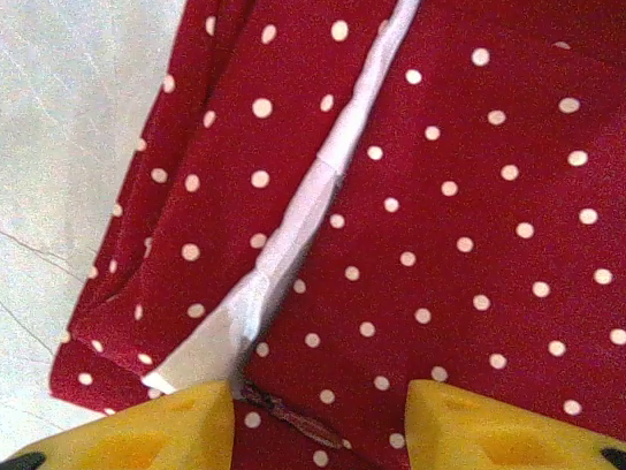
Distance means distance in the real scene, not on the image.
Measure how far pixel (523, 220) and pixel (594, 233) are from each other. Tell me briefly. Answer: 1.6 cm or so.
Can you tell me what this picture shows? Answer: It shows dark red fabric with pale polka dots and a white strip running along it, lying on a pale surface, with two yellow gripper fingers at the bottom edge.
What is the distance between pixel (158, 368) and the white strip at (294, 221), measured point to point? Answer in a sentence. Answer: I'd say 4.4 cm.
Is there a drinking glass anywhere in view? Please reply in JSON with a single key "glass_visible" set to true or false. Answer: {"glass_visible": false}
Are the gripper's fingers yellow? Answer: Yes, the gripper's fingers are yellow.
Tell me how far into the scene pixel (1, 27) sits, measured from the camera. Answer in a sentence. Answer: It's 12.0 cm away.
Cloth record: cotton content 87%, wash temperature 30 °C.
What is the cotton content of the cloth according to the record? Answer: The cloth's cotton content is 87%.
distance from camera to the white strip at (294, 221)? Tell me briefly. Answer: 10.1 cm from the camera.
